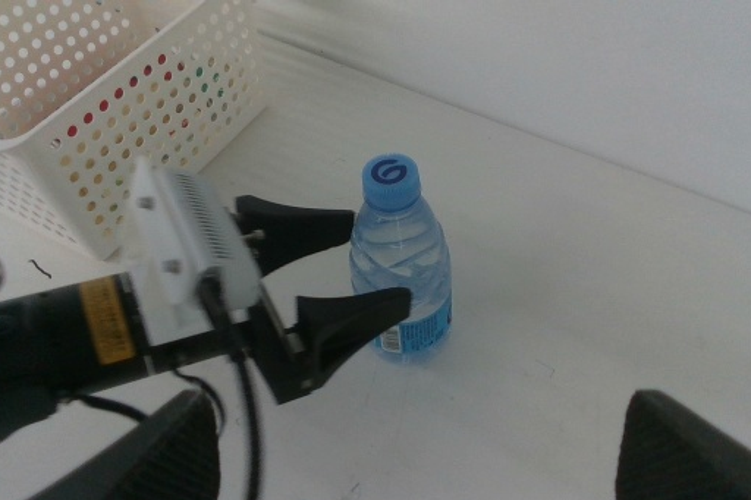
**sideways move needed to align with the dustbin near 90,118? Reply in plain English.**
21.8 cm to the left, approximately.

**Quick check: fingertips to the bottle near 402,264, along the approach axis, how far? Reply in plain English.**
The bottle near 402,264 is 26.1 cm ahead.

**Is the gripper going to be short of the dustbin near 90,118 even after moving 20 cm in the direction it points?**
yes

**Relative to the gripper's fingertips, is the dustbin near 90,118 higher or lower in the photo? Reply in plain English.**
In the photo, the dustbin near 90,118 appears higher than the gripper's fingertips.

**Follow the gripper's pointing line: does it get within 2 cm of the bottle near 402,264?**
no

